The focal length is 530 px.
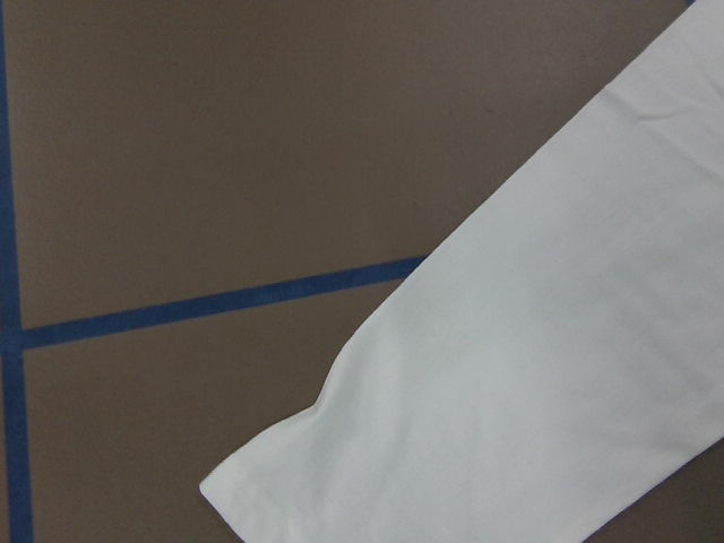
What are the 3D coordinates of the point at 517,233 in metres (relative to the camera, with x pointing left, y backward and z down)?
(-0.080, -0.273, -0.021)

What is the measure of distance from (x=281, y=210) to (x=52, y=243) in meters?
0.11

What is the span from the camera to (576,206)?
278mm

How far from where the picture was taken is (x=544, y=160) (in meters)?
0.28

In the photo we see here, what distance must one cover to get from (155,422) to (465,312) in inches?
6.13

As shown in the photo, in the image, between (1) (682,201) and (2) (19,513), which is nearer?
(2) (19,513)

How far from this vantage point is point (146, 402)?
0.803 feet

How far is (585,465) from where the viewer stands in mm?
247

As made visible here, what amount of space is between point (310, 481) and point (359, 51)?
22.6 cm

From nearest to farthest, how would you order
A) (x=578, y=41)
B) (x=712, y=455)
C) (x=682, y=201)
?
(x=712, y=455) → (x=682, y=201) → (x=578, y=41)

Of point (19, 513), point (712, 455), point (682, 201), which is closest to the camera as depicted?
point (19, 513)

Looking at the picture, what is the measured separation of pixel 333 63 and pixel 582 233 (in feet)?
0.53

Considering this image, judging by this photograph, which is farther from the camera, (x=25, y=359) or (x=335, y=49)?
(x=335, y=49)

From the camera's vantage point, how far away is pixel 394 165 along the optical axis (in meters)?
0.28

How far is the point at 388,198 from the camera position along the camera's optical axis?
0.27m

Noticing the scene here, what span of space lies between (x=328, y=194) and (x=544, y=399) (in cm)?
14.8

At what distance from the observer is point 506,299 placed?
264 mm

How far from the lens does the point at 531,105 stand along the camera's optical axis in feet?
0.95

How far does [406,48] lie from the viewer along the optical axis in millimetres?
295

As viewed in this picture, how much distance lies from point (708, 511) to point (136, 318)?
28.7 cm

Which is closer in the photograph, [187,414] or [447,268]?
[187,414]

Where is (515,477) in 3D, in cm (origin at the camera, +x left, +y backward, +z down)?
(-7.1, -24.4, 9.4)

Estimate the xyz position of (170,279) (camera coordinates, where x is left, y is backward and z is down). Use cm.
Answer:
(9.4, -25.9, 0.3)
